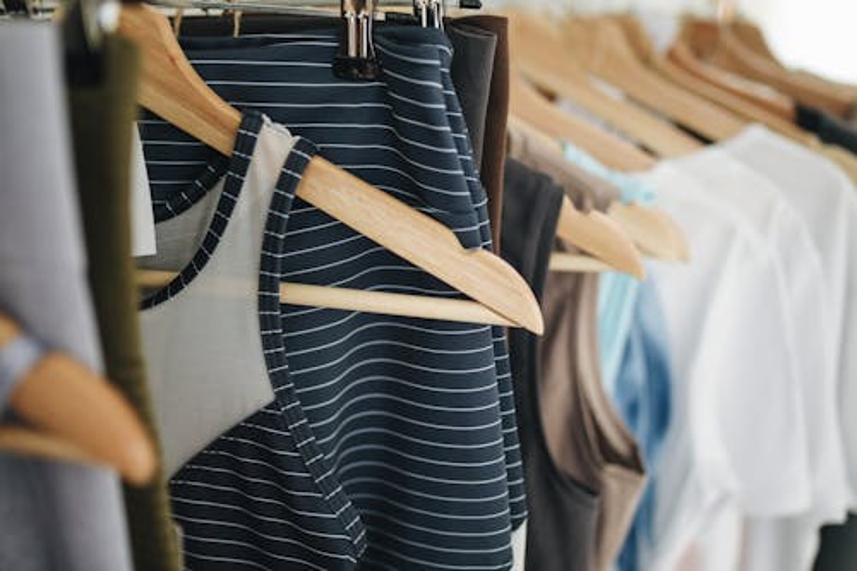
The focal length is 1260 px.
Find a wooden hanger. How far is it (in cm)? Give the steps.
Position in the image: (703, 81)
Endpoints: (612, 18), (808, 143)
Apparent size = √((808 - 612)² + (143 - 18)²) = 232 px
True size ≈ 22.0 cm
Depth = focal length · true size / apparent size = 1260 · 22.0 / 232 = 119.5 cm
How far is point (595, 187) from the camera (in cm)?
84.7
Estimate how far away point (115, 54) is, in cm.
46.8
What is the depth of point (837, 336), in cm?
97.0
